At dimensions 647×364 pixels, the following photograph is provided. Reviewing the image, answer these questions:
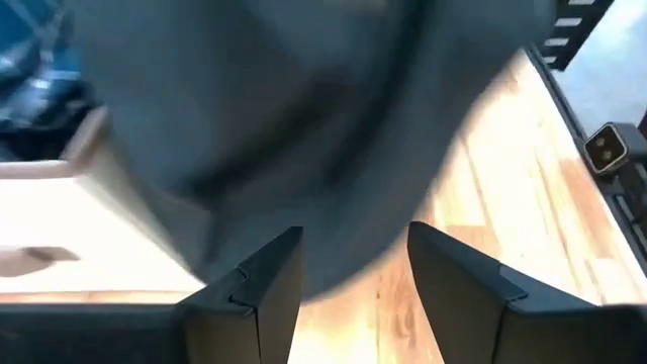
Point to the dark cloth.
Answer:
[304,121]

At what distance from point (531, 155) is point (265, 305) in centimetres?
43.7

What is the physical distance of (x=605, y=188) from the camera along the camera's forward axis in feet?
1.203

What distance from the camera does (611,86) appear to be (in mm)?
1450

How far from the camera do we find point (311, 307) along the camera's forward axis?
0.306m

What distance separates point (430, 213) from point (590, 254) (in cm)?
16.6

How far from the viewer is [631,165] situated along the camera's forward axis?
33.9cm

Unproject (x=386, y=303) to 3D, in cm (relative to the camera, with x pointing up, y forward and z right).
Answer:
(-11.2, 30.8, 5.7)

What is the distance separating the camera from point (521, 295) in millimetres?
61

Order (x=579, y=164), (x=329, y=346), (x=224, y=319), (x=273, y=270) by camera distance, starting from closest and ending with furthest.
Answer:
(x=224, y=319)
(x=273, y=270)
(x=329, y=346)
(x=579, y=164)

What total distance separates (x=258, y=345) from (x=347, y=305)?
0.259 m

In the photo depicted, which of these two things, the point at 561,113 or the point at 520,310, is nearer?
the point at 520,310

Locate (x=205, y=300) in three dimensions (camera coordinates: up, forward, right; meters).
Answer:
(-0.021, 0.060, -0.022)

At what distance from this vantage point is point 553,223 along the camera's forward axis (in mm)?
353

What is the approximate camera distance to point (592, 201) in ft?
1.208

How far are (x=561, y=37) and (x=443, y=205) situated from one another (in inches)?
22.89

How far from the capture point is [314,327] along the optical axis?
298mm

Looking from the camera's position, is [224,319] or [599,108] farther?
[599,108]
